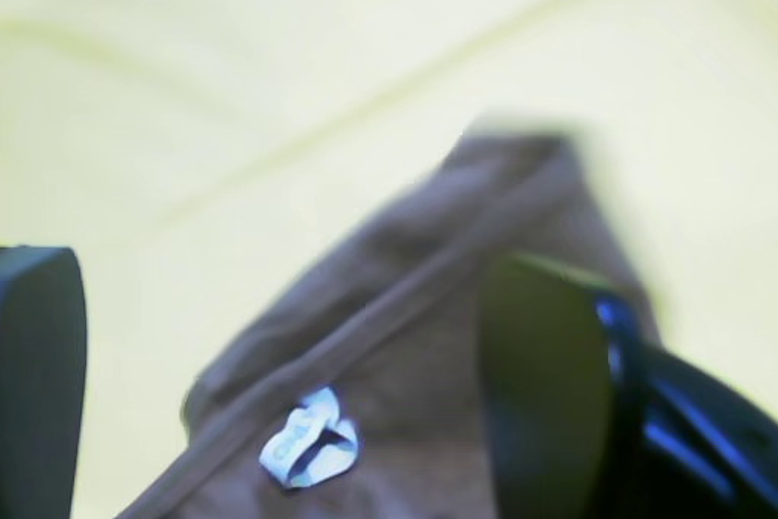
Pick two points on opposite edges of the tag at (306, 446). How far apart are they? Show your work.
True span: about 2.9 cm
Edges: (268, 472), (348, 419)
Apparent span = sqrt((348 - 268)^2 + (472 - 419)^2) = 96 px
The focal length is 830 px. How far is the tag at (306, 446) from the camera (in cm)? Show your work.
Distance from the camera = focal length * true span / apparent span = 830 * 2.9 / 96 = 25.1 cm
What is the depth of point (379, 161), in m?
0.292
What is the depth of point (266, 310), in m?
0.275
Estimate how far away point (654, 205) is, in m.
0.274
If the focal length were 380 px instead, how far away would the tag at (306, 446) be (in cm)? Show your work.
Distance from the camera = focal length * true span / apparent span = 380 * 2.9 / 96 = 11.5 cm
